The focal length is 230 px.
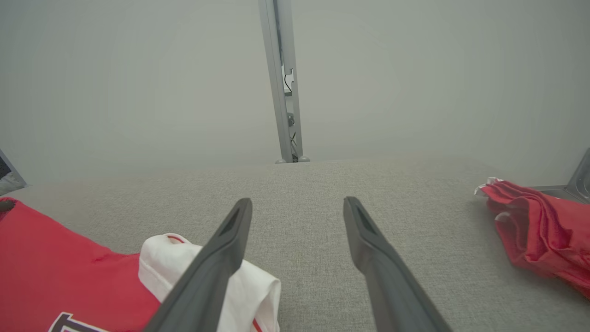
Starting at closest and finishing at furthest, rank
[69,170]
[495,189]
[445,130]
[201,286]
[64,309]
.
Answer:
[201,286] → [64,309] → [495,189] → [445,130] → [69,170]

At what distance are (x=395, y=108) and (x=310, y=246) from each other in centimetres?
56.6

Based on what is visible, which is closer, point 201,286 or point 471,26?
point 201,286

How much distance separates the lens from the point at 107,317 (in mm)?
173

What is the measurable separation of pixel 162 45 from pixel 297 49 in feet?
1.16

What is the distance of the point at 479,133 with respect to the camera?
2.200ft

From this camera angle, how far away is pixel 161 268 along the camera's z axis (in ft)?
0.59

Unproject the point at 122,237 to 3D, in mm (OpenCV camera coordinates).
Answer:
(-217, 66, 284)

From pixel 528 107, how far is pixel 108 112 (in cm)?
123.1

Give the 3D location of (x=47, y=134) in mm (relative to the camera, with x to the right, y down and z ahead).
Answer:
(-798, -164, 701)

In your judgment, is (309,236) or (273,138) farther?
(273,138)

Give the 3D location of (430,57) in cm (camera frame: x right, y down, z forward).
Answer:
(35.3, -33.1, 57.6)

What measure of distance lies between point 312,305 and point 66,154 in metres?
0.98

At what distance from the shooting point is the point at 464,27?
537 millimetres

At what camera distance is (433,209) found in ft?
0.92

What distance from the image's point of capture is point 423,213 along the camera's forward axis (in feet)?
0.91

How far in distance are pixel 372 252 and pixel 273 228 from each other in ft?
0.66

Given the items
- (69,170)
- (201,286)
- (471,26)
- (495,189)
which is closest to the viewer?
(201,286)

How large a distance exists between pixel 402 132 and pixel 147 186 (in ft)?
2.21

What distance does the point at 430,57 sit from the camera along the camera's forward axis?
57.7 centimetres

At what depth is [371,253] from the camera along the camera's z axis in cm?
7.9

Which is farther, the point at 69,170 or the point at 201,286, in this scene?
the point at 69,170

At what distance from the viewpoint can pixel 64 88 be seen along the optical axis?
63.2 cm
